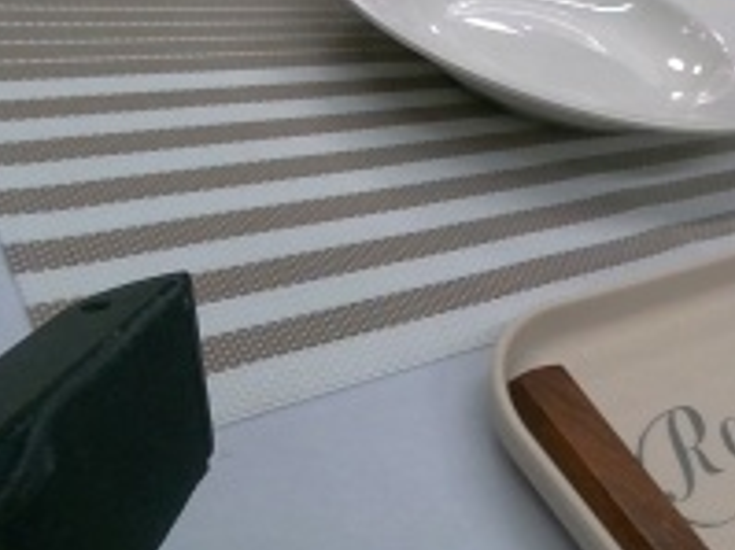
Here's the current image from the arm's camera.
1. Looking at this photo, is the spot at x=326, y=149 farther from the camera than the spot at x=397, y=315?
yes
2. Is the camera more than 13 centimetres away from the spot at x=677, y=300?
yes
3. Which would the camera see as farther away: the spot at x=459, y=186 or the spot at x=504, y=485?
the spot at x=459, y=186
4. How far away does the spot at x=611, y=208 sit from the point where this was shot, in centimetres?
27.1 centimetres
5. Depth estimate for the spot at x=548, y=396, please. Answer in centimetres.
17.9 centimetres
